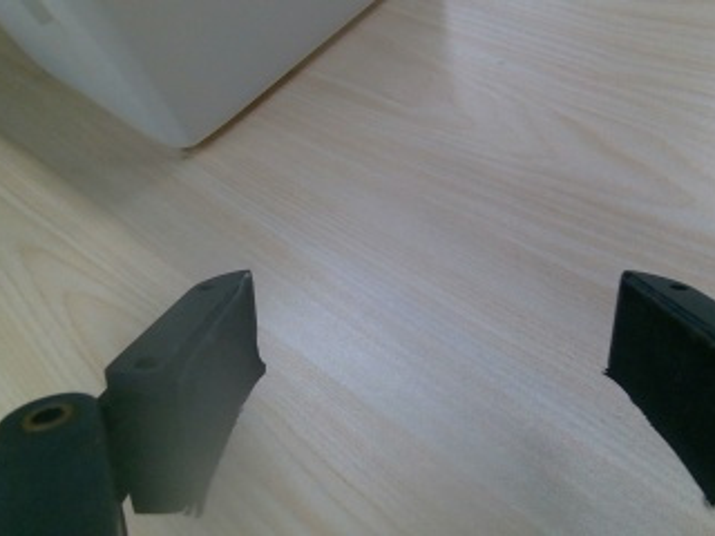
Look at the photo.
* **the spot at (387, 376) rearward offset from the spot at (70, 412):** 97mm.
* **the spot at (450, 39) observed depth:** 251mm.
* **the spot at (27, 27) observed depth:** 235mm.
